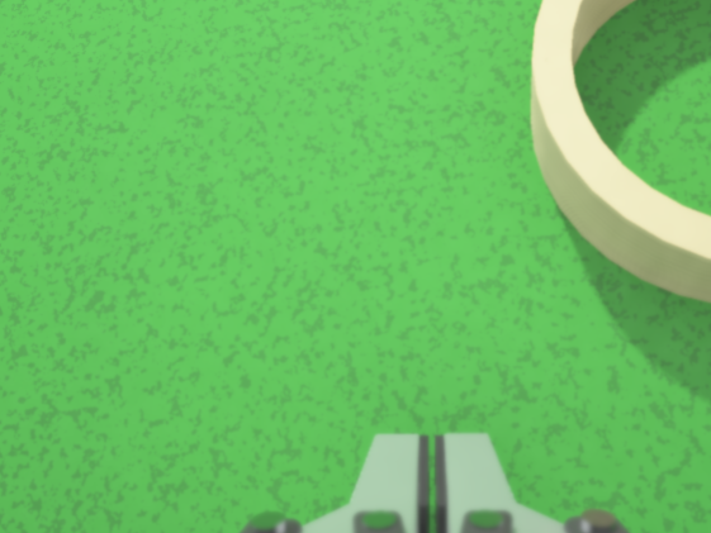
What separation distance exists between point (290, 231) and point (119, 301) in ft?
0.142

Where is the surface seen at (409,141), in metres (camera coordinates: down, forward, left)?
(-0.030, 0.163, -0.013)

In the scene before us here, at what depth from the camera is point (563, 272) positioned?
145 mm

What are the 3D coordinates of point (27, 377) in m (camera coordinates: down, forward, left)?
(0.025, 0.166, 0.075)

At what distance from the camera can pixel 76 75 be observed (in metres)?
0.192

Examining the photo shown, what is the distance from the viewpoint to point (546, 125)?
13.1 cm

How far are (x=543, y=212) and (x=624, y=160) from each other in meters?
0.022

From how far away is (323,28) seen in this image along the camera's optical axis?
0.587 feet

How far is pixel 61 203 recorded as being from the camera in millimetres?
179

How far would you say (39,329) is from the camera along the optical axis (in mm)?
169

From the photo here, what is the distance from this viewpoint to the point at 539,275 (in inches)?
5.74

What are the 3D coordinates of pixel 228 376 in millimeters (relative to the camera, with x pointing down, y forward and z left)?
(24, 155, 27)

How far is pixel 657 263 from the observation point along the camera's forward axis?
0.424 feet

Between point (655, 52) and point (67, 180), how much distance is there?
0.148 m

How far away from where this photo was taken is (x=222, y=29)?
0.186 metres
